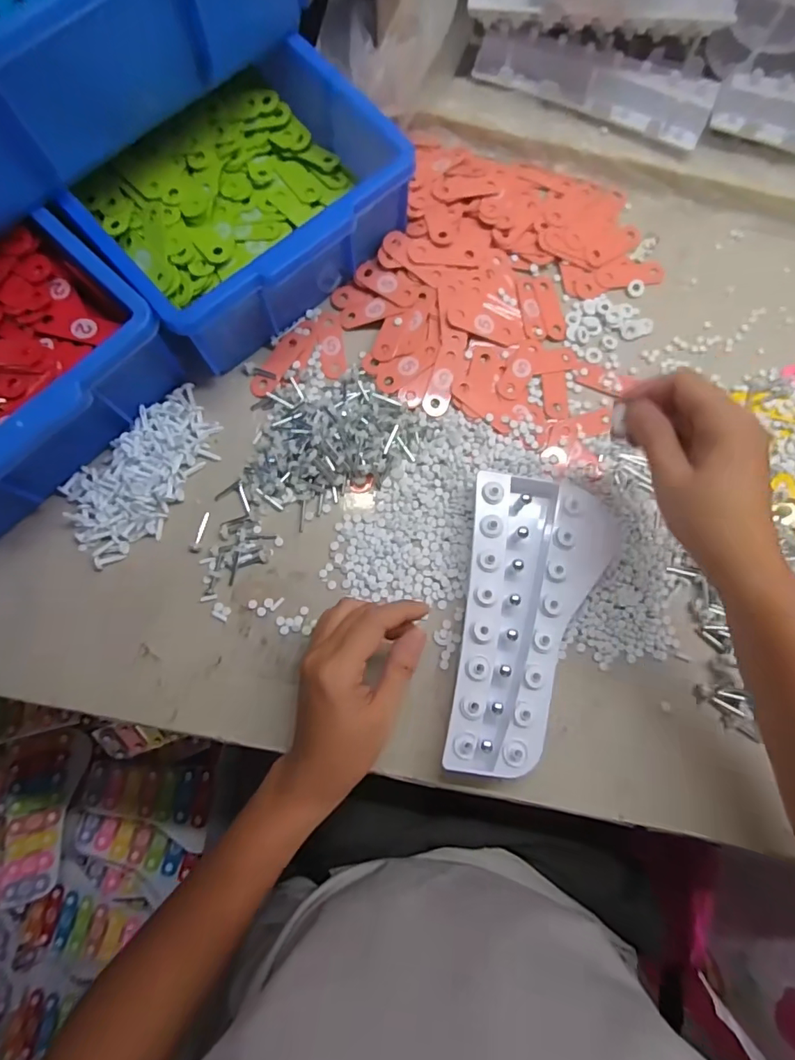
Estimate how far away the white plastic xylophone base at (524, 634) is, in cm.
39.0
